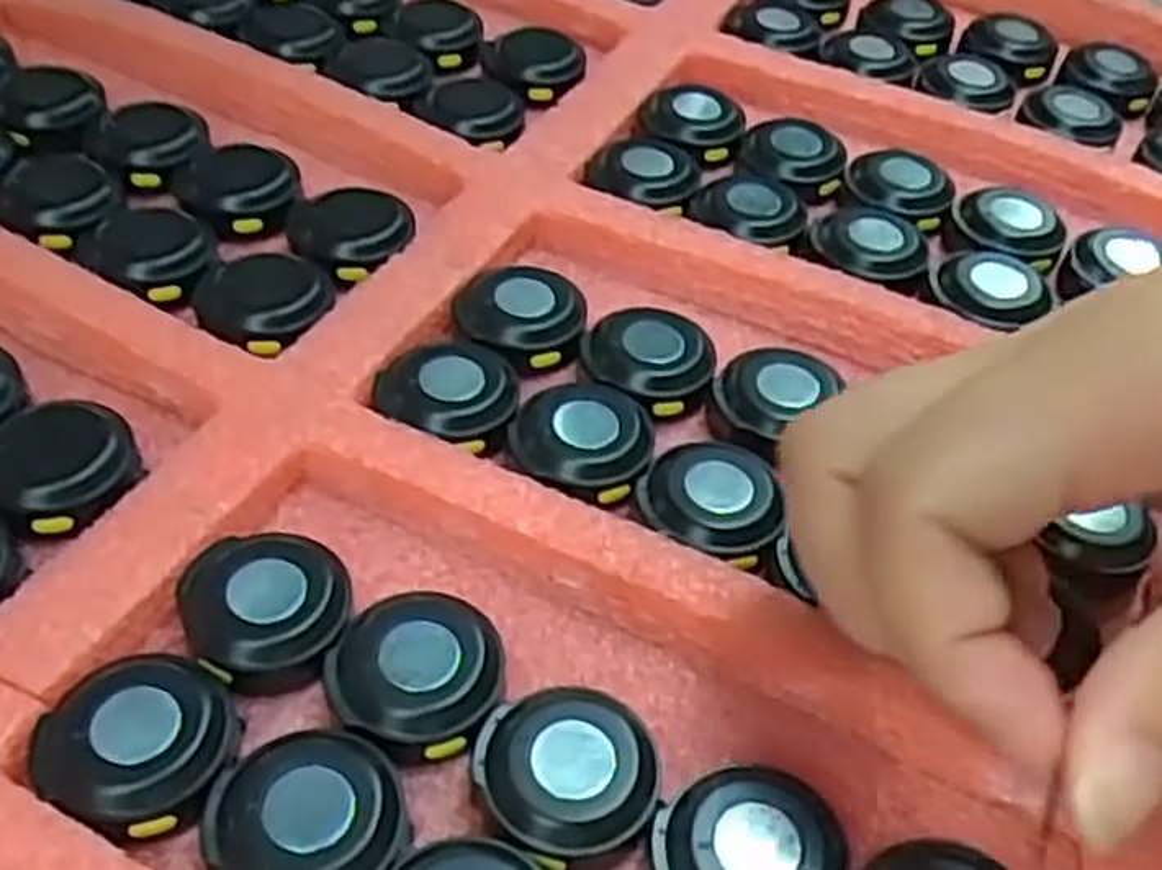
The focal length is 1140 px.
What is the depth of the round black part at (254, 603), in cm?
20.7
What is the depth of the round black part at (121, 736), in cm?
18.6
